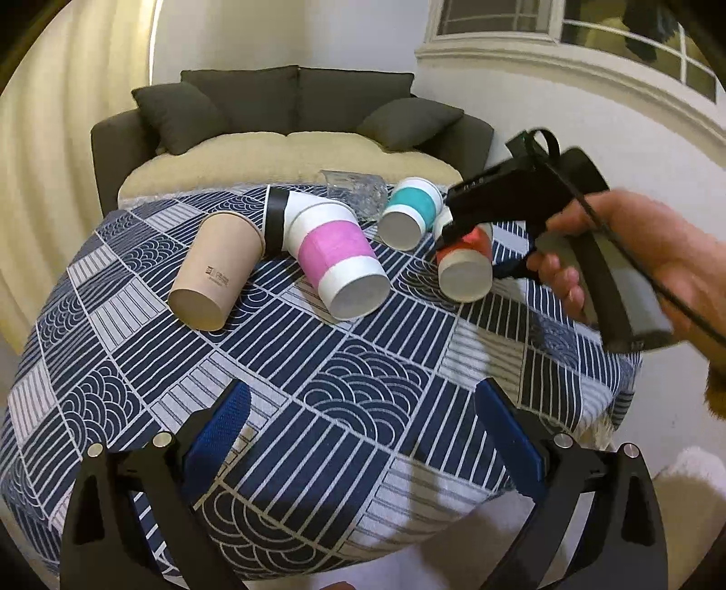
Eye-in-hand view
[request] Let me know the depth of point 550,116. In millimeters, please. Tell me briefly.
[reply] Roughly 559 mm from the viewpoint.
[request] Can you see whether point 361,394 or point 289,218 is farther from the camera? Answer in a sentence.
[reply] Point 289,218, it's more distant.
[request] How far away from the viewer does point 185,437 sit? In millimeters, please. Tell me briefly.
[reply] 68 mm from the camera.
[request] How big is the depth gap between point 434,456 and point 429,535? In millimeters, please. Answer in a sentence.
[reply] Point 434,456 sits 36 mm further back.
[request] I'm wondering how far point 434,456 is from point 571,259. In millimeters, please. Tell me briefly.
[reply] Around 160 mm, point to point.
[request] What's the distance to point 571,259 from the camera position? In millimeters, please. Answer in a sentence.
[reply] The depth is 151 mm.
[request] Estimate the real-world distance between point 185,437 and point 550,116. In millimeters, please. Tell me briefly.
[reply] 995 mm
